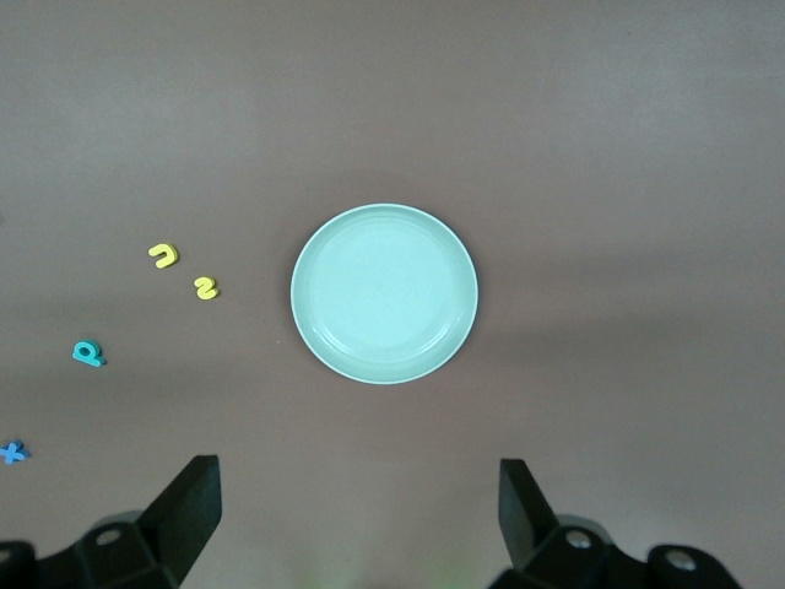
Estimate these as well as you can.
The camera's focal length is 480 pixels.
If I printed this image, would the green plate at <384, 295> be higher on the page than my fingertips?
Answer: Yes
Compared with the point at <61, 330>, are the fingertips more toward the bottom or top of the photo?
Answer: Bottom
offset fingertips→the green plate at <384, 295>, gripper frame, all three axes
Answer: Right by 0.2 centimeters / up by 1.9 centimeters / forward by 36.6 centimeters
